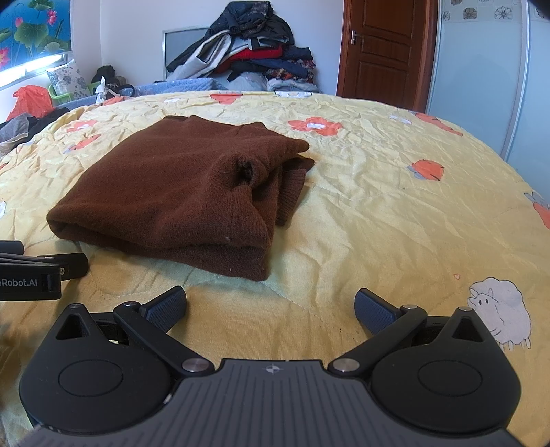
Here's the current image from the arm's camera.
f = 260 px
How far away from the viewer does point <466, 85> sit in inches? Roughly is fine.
It's 31 inches away.
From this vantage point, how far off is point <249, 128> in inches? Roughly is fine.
That's 12 inches.
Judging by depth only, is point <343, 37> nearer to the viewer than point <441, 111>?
No.
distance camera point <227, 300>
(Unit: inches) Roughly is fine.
Roughly 6 inches.
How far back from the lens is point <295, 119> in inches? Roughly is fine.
Around 17 inches.
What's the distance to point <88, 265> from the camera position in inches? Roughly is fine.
6 inches.
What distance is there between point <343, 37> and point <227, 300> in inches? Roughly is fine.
About 103 inches, straight-line.
